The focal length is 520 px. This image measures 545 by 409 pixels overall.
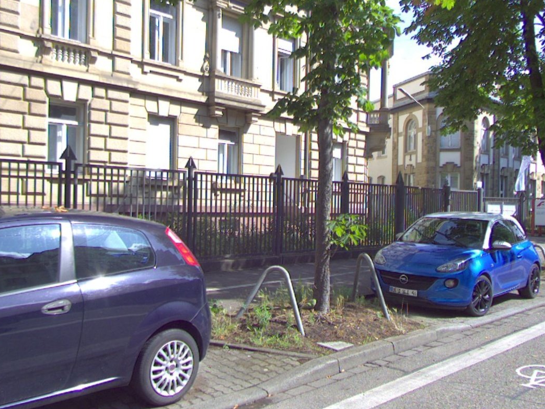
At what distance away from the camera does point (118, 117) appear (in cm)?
1516

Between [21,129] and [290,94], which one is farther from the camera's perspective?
[21,129]

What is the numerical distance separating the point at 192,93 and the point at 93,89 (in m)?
3.61

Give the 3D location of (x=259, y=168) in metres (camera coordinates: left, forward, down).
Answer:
(0.51, 19.74, -1.33)

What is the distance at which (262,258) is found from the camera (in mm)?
11417

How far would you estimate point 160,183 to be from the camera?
1633cm

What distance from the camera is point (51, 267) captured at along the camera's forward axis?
3.53 metres

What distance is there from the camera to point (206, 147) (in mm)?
17849

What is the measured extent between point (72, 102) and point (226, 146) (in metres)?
6.04

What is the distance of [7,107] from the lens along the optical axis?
42.1ft

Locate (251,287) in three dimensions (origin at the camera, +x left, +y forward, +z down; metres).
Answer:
(0.36, 8.80, 1.35)

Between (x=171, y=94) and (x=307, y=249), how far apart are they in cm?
723

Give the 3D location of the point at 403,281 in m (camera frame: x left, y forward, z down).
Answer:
(-1.96, 8.10, 1.12)

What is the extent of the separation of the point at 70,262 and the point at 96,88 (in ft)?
40.2

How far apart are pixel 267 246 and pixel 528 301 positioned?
5.15 metres

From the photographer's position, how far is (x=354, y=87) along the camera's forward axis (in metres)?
5.94

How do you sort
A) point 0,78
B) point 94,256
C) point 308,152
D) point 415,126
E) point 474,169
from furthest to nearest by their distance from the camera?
point 415,126 → point 474,169 → point 308,152 → point 0,78 → point 94,256

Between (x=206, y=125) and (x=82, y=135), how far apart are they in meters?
4.60

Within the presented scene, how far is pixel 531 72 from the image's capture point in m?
13.6

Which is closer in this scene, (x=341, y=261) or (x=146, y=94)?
(x=341, y=261)

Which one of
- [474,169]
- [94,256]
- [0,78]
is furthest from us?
[474,169]

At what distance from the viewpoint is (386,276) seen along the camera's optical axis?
325 inches

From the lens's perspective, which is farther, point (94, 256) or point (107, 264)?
point (107, 264)
